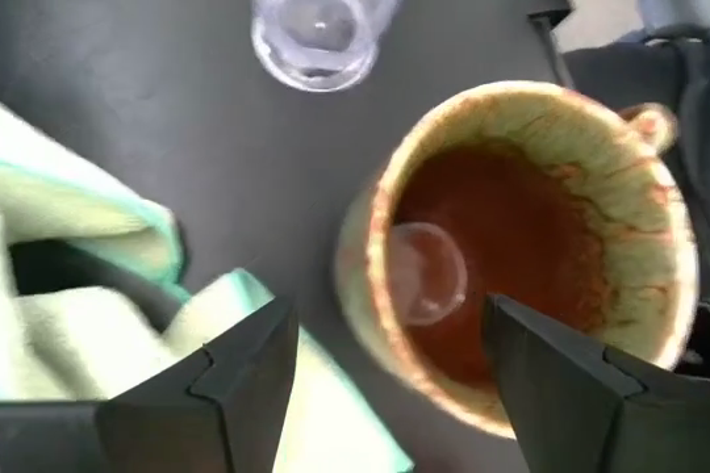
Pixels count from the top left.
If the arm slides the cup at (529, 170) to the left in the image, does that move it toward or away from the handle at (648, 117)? away from
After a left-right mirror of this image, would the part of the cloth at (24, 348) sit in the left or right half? right
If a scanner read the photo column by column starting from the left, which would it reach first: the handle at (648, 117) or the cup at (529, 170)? the cup
